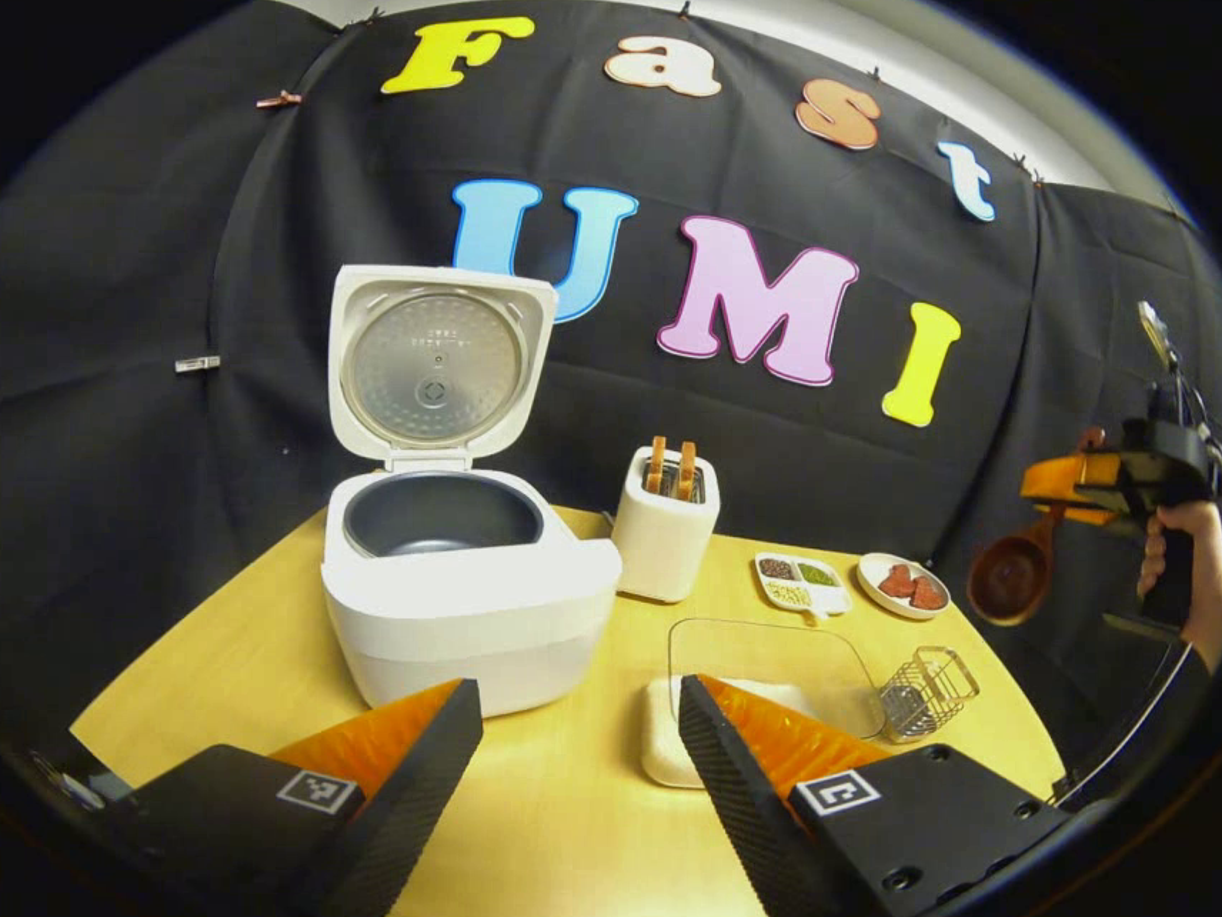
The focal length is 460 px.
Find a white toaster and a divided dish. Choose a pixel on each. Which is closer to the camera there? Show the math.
White toaster: pixel (665, 534), depth ≈ 54.8 cm
Divided dish: pixel (800, 582), depth ≈ 66.0 cm
Depths: 54.8 < 66.0
Closer: white toaster
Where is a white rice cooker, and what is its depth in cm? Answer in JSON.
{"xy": [458, 592], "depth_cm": 28.3}
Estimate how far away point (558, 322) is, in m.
0.758
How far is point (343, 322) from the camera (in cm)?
39.0
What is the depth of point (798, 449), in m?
0.825
